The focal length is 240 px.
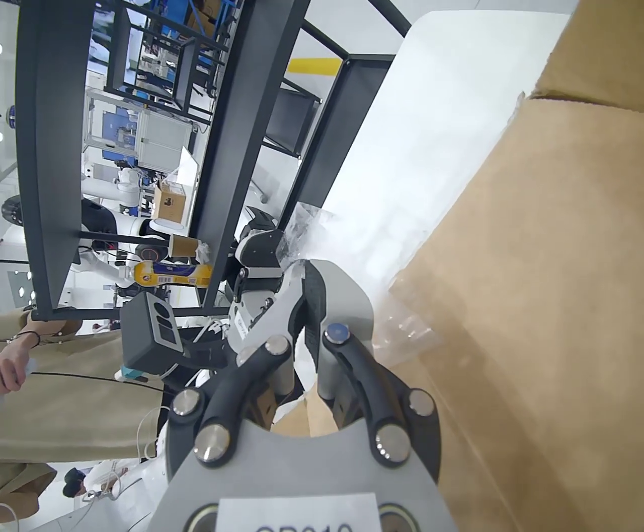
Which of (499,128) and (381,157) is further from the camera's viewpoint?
(381,157)

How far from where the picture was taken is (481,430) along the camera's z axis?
96 millimetres

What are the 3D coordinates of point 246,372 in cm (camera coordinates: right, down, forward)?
(-2.0, 3.4, 7.2)

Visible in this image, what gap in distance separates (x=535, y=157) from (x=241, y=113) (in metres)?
0.586

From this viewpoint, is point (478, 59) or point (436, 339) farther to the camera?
point (478, 59)

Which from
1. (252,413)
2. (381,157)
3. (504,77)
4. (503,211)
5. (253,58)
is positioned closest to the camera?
(252,413)

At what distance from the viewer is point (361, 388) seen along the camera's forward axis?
67 mm

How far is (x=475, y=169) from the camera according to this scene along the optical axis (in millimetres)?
267

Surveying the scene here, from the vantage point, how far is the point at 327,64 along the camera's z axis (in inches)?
62.24

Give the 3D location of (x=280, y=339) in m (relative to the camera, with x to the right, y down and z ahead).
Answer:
(-0.012, 0.028, 0.082)

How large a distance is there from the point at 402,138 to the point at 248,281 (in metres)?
0.297

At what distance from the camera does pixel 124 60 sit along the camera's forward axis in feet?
3.256

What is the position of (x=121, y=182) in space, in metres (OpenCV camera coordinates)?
(-0.908, -0.352, 1.112)

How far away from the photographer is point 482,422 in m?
0.096

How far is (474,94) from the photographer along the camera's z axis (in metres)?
0.273

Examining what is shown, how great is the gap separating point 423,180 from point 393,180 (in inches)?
1.88

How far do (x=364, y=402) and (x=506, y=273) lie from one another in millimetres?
82

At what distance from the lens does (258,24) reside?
517mm

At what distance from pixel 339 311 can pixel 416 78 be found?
0.396m

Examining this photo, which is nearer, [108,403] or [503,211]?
[503,211]

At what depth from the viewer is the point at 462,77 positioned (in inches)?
11.22

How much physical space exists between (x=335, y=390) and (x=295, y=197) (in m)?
0.962

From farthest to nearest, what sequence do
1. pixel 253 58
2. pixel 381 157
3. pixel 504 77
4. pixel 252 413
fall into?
pixel 253 58, pixel 381 157, pixel 504 77, pixel 252 413
